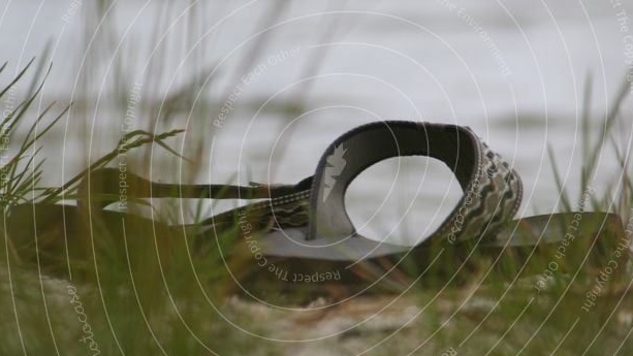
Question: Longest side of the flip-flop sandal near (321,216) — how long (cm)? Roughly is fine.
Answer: Approximately 27 cm

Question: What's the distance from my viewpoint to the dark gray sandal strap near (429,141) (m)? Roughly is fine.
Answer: Approximately 0.61 m

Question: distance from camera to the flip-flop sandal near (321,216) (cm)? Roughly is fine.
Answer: Approximately 60 cm

